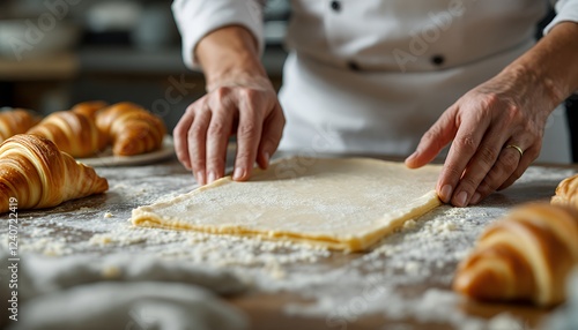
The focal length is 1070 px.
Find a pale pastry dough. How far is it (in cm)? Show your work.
Position in the image: (305, 203)
Opposite edges: (132, 215), (435, 194)
Span in pixels = sqrt((435 - 132)^2 + (215 - 194)^2) = 304 px
Real span: about 34.0 cm
Depth = focal length * real span / span in pixels = 1070 * 34.0 / 304 = 119.7 cm
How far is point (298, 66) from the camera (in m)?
1.65
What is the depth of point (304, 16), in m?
1.62
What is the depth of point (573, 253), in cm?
92.7
